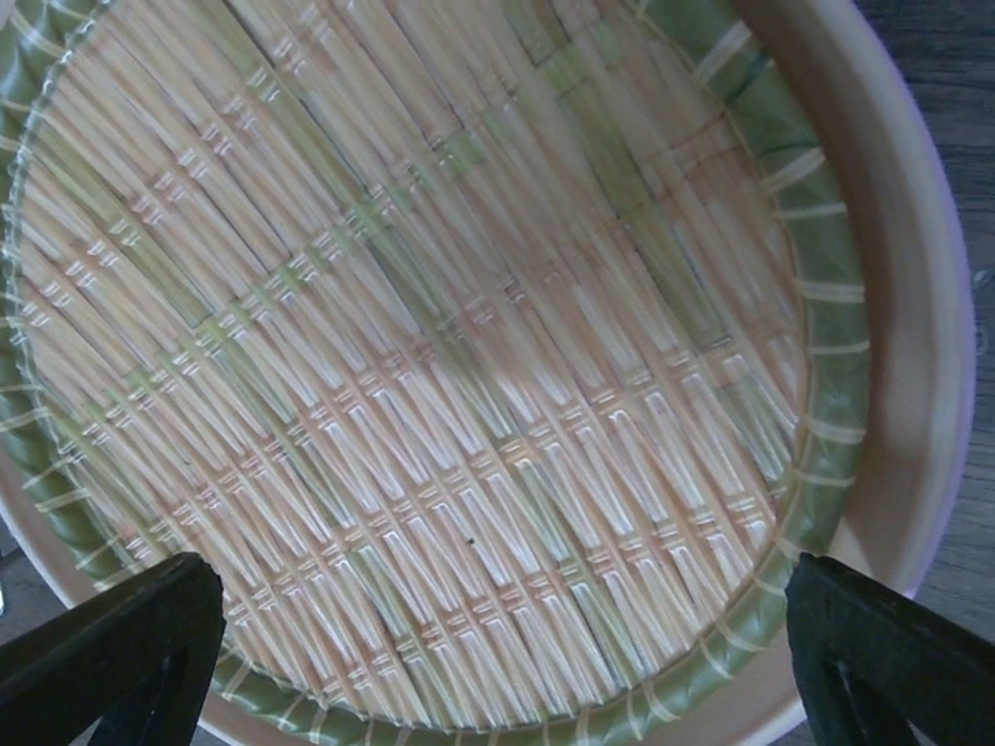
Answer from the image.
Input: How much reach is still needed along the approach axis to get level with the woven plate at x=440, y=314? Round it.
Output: roughly 4 centimeters
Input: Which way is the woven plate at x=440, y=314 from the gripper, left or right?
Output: left
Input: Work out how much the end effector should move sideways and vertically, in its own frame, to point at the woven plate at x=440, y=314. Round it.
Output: 1 centimeter to the left, 3 centimeters up
